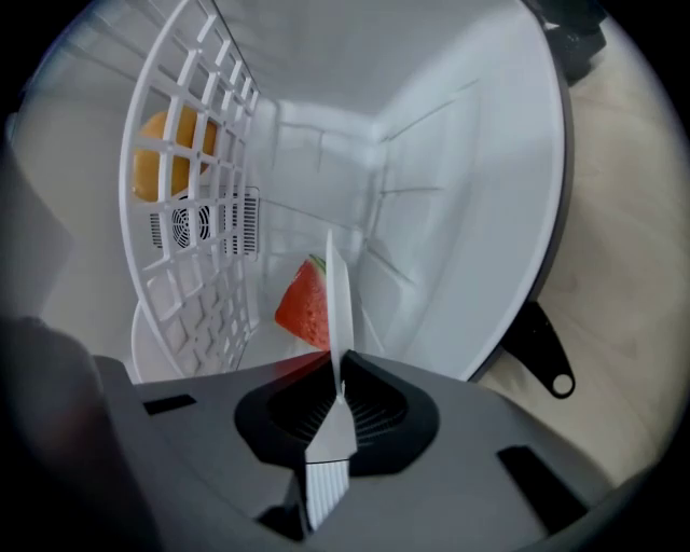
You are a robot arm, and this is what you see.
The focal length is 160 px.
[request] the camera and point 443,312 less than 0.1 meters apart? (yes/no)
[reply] yes
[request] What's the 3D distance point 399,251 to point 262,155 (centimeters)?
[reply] ~20.5 centimeters
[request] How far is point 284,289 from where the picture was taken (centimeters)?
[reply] ~25.0 centimeters
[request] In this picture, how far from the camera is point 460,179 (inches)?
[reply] ~2.8 inches
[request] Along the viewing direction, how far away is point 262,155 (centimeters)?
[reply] ~16.8 centimeters
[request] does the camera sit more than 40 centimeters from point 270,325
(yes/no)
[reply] no
